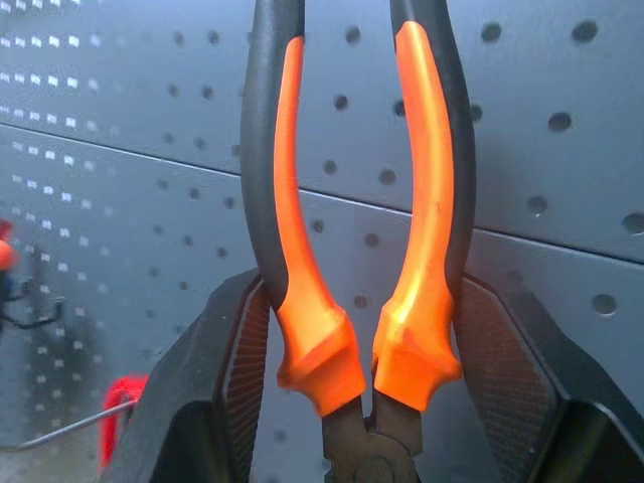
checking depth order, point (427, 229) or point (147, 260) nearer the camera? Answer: point (427, 229)
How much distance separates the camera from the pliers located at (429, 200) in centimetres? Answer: 8.0 cm
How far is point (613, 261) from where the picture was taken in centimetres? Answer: 11.9 cm
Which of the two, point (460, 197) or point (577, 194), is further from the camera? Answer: point (577, 194)
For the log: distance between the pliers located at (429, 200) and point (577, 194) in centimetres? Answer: 7.1 cm
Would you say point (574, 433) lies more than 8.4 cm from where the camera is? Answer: no
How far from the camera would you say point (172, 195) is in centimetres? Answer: 20.3 cm
